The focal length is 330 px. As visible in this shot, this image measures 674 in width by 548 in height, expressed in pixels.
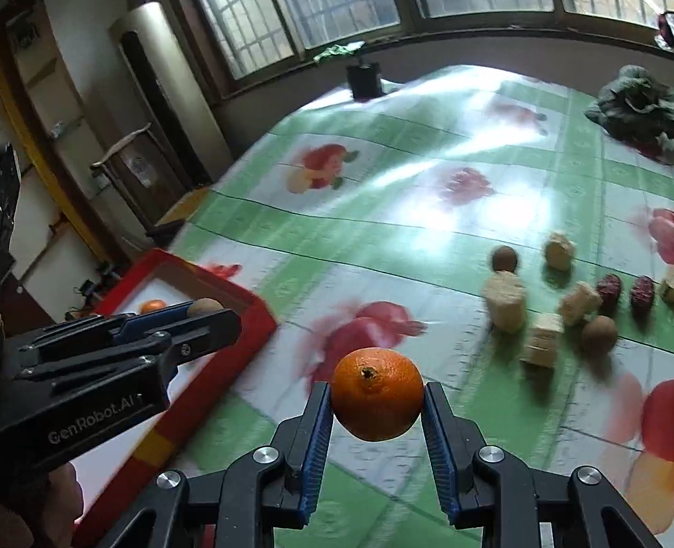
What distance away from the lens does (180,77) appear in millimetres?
1557

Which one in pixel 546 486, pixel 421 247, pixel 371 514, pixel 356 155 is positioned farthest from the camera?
pixel 356 155

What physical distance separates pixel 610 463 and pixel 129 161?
2013 millimetres

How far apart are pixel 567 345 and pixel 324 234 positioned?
0.790 ft

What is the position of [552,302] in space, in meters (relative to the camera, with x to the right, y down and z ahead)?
(0.138, 0.015, 0.179)

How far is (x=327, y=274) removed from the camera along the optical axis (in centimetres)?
28.0

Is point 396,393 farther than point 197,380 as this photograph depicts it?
No

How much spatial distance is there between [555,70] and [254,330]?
4.243 ft

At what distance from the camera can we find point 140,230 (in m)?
1.692

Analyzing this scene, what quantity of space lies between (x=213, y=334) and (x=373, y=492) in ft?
0.370

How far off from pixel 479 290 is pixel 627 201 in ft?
0.636

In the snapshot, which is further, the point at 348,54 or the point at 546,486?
the point at 348,54

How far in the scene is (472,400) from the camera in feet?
0.515

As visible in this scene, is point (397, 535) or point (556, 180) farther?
point (556, 180)

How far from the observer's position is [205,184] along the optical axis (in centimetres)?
179.4

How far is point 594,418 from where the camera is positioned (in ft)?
0.390

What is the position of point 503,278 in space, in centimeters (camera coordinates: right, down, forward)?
(9.7, 0.1, 17.7)

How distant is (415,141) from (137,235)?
1874mm

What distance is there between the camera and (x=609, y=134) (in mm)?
310

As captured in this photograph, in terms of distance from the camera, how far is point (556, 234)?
18.8 centimetres

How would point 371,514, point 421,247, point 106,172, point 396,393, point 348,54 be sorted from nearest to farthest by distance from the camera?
point 396,393 → point 371,514 → point 421,247 → point 348,54 → point 106,172

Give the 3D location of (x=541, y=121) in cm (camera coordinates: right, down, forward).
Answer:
(28.2, -23.0, 37.0)

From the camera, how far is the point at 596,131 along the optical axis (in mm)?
323
